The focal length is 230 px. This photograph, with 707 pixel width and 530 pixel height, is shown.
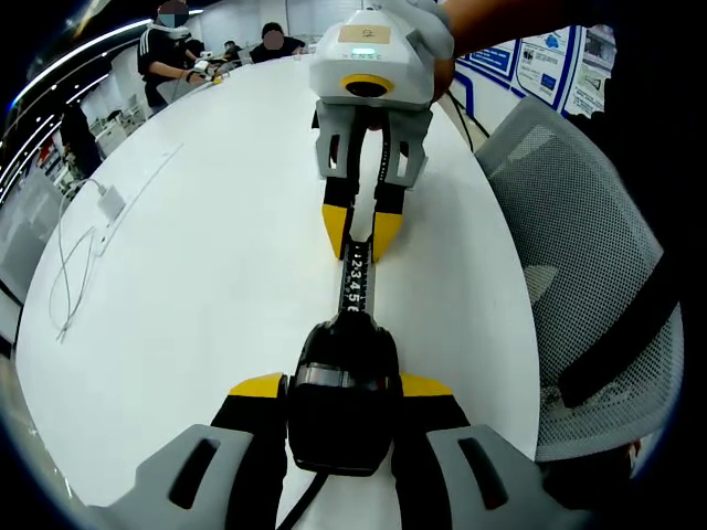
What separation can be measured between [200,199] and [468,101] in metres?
3.329

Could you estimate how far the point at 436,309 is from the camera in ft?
0.608

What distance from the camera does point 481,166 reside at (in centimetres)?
30.9

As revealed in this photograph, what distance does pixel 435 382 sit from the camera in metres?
0.092

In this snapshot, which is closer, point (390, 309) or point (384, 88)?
point (384, 88)

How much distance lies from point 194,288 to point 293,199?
5.64 inches

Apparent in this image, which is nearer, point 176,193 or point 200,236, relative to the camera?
point 200,236

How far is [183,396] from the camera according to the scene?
13.8 centimetres

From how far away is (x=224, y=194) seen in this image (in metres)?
0.260

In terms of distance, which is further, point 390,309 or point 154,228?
point 154,228

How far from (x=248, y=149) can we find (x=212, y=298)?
26.0cm

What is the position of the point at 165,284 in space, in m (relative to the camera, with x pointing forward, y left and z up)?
(0.193, 0.195, -0.016)

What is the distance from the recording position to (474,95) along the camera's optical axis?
2001 millimetres

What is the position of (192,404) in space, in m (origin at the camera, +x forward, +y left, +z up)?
(0.135, 0.127, -0.111)

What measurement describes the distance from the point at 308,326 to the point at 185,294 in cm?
13.1

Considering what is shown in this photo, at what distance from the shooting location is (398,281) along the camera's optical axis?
0.199 metres

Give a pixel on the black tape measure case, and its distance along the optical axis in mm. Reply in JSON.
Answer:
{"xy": [344, 424], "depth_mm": 71}

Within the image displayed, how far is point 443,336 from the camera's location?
17.4cm
